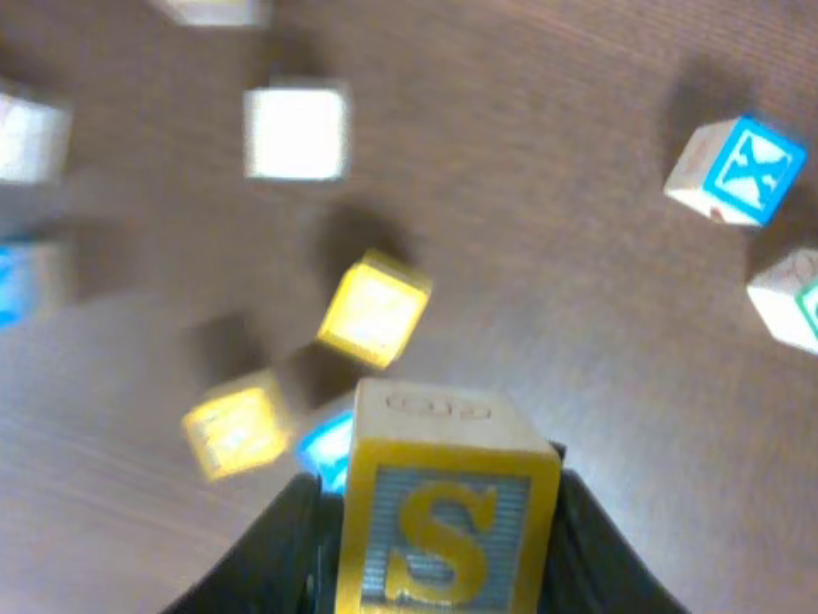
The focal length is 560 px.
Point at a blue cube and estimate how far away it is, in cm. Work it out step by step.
Location: (740, 161)
Edge pixels: (687, 143), (782, 197)
Span in pixels = √((782 − 687)² + (197 − 143)²) = 109 px
Physical span ≈ 4.1 cm
Depth = focal length × physical span / span in pixels = 560 × 4.1 / 109 = 21.1 cm
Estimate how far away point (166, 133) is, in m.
0.22
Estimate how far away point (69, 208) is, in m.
0.23
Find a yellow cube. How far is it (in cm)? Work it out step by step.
Location: (380, 299)
Edge pixels: (337, 290), (413, 328)
Span in pixels = √((413 − 337)² + (328 − 290)²) = 85 px
Physical span ≈ 3.1 cm
Depth = focal length × physical span / span in pixels = 560 × 3.1 / 85 = 20.4 cm
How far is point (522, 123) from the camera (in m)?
0.23
